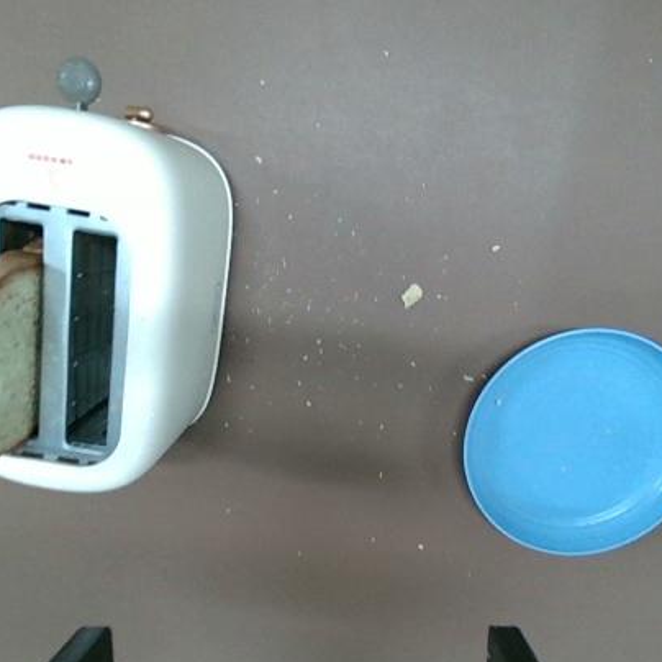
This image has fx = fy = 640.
For someone facing the lens head-on, which arm, right or left, could reach the blue plate at (582, 443) without crossing their body?

Left.

To close the sideways distance to the white toaster, should the arm shift left or right as seen by the wrist camera?

Left.

With pixel columns counted from the left edge, is the white toaster's column minus the centre column positive or negative?

Negative.

